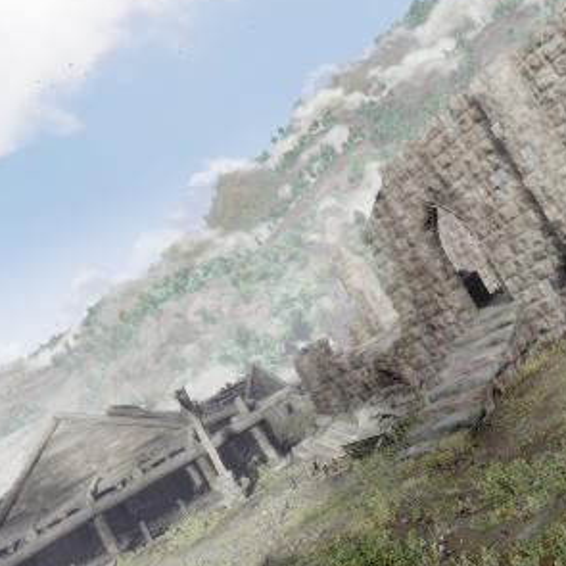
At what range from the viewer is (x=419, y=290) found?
66.6 ft

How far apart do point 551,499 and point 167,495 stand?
72.5 feet

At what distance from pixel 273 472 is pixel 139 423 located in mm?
6574

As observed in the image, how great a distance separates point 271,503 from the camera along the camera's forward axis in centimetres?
2012

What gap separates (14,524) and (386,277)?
1831cm

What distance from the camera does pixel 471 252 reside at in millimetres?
30156

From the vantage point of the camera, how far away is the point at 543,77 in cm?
1462

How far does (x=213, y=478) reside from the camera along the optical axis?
25692 millimetres

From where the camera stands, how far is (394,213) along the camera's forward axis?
65.8ft

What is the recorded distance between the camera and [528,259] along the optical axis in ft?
54.8

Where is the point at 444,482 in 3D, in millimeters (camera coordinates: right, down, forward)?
(3444, 4180, 12619)

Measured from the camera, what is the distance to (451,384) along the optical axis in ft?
54.6

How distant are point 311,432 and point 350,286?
7.19m

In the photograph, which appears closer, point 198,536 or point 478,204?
point 478,204

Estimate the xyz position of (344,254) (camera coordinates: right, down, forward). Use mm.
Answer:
(3108, -1401, 29147)

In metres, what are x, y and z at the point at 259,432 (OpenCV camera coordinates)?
(-0.71, 6.14, 26.18)

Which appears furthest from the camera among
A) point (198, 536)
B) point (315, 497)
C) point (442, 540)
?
point (198, 536)

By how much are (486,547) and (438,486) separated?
5027 mm

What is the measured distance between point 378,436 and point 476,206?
734cm

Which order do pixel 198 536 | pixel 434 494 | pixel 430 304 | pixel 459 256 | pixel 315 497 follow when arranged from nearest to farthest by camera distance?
pixel 434 494, pixel 315 497, pixel 430 304, pixel 198 536, pixel 459 256

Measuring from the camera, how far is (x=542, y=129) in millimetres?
14753

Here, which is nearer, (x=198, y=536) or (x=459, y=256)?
(x=198, y=536)

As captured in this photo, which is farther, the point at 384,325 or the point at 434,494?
the point at 384,325
